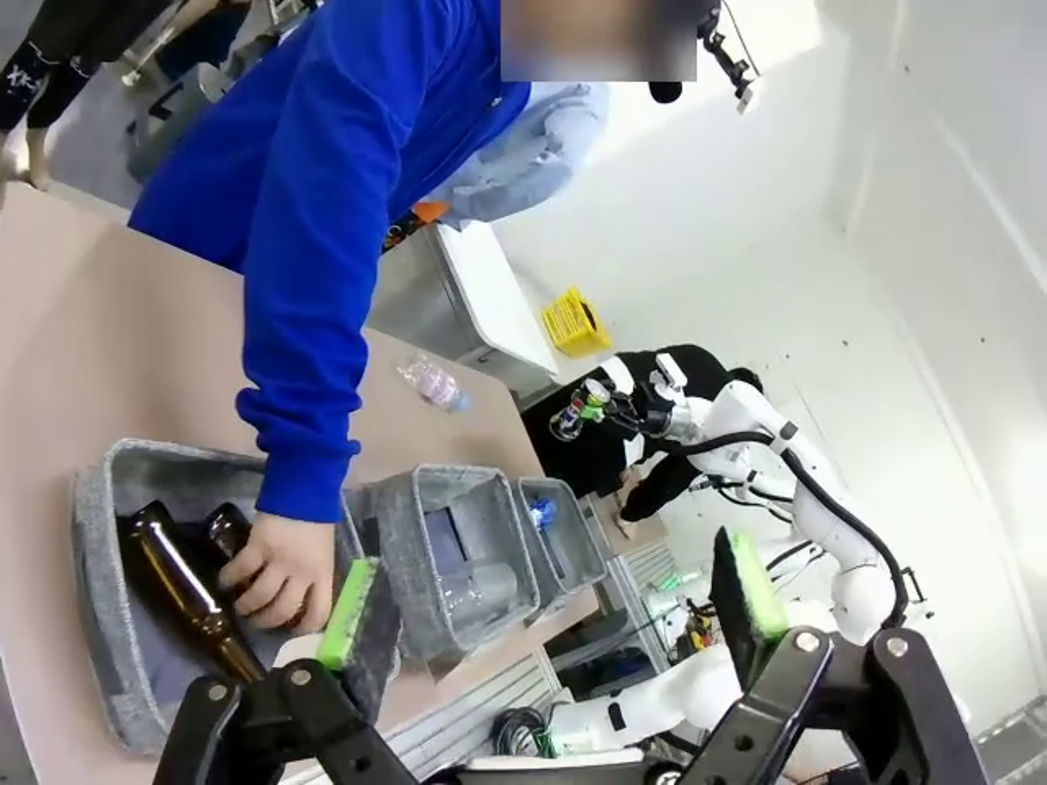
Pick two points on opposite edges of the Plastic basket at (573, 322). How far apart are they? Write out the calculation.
True size ≈ 28.0 cm
Opposite edges: (554, 301), (592, 353)
Size in pixels = sqrt((592 - 554)^2 + (353 - 301)^2) = 64 px
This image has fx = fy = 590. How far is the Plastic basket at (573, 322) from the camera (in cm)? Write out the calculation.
Depth = focal length * true size / size in pixels = 590 * 28.0 / 64 = 258.1 cm
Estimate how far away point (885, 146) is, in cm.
217.8
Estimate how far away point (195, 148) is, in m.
0.652
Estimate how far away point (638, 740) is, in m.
1.010
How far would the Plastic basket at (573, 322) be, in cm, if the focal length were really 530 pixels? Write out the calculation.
Depth = focal length * true size / size in pixels = 530 * 28.0 / 64 = 231.9 cm
